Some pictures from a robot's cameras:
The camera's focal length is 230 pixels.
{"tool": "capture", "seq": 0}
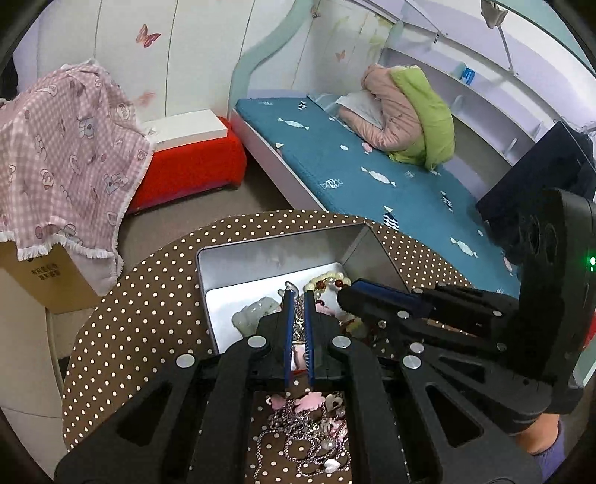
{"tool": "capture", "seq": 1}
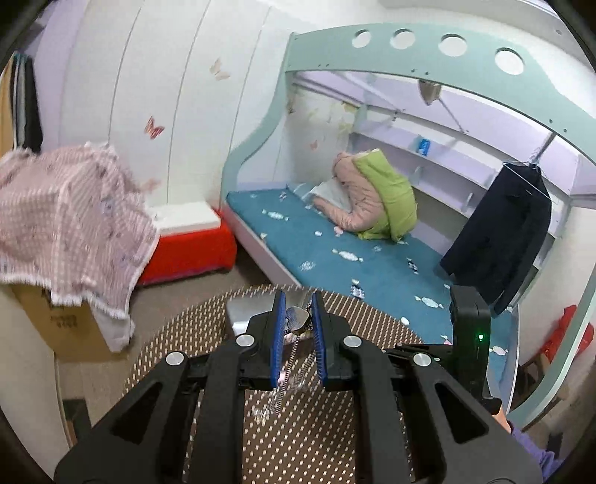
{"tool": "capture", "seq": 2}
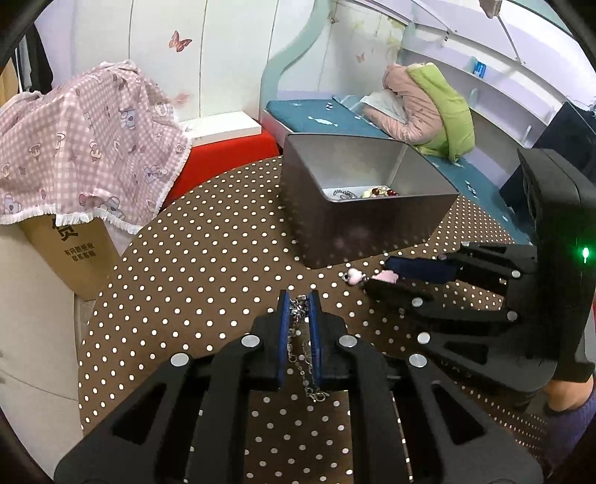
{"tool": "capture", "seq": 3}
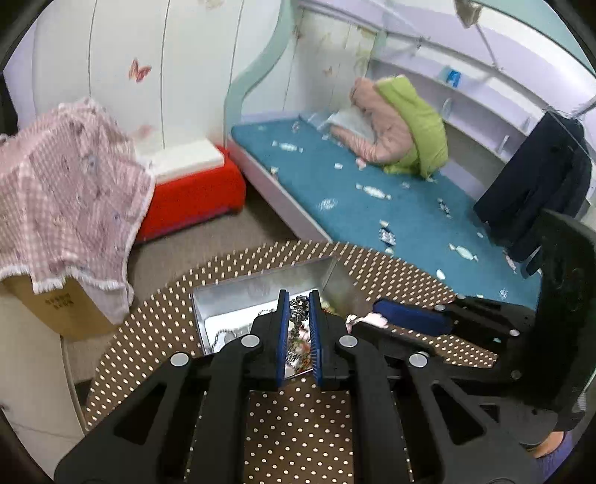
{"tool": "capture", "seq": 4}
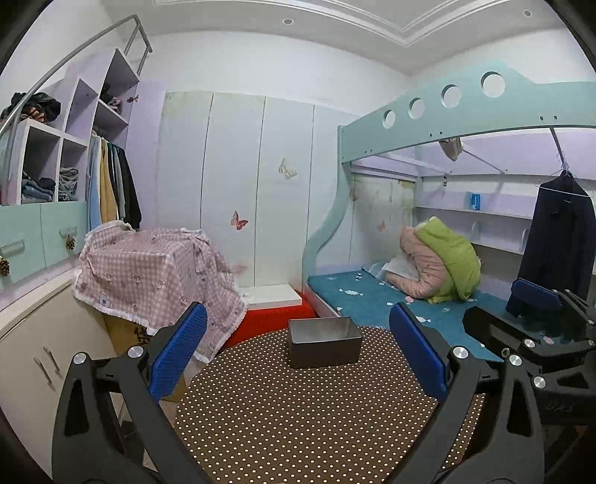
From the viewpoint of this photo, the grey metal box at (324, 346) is 40.3 centimetres away.
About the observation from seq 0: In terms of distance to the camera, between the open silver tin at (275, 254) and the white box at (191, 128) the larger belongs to the white box.
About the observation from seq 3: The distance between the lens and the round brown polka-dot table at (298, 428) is 16.2 centimetres.
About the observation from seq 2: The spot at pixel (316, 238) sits 15.3 centimetres from the camera.
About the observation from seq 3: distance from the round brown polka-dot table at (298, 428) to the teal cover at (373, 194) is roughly 96.3 centimetres
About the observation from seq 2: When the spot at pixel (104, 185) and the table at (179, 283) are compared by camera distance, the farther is the spot at pixel (104, 185).
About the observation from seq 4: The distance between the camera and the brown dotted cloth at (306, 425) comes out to 26.4 centimetres.
